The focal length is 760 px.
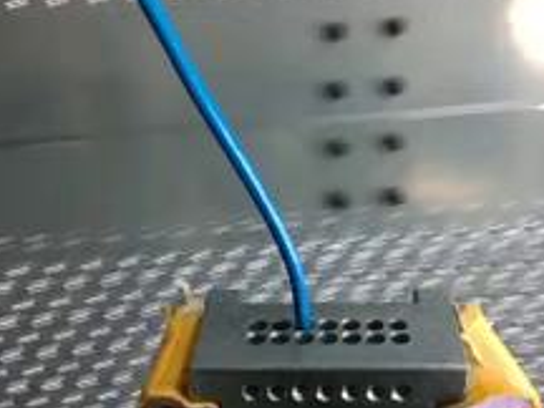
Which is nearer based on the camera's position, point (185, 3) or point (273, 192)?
point (185, 3)

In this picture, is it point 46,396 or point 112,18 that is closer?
point 112,18

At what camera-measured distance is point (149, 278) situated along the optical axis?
0.429m

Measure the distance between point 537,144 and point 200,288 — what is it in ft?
0.669

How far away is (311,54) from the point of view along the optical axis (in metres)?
0.397

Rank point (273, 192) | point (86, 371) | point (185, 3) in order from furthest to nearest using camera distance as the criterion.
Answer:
point (86, 371) → point (273, 192) → point (185, 3)

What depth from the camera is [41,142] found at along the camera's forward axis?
1.343 feet

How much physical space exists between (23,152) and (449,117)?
0.227 meters

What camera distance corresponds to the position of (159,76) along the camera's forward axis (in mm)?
400

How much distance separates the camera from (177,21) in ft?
1.290

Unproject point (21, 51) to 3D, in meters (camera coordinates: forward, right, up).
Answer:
(0.397, -0.127, 0.077)

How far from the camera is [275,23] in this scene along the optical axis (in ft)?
1.291

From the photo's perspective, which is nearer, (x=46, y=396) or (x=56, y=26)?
(x=56, y=26)

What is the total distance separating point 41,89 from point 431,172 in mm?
211

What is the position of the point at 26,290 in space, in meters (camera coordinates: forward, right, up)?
(0.431, -0.136, -0.049)

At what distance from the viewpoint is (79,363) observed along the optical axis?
0.442 metres

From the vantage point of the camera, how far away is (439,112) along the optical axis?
1.329ft

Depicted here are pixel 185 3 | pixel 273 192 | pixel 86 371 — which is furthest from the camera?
pixel 86 371

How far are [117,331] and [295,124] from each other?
15.6 centimetres

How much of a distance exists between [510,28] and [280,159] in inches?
5.46

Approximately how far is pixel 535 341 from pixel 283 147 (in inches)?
7.50

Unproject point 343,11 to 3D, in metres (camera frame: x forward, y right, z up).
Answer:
(0.392, 0.037, 0.099)

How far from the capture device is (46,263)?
42.6 centimetres
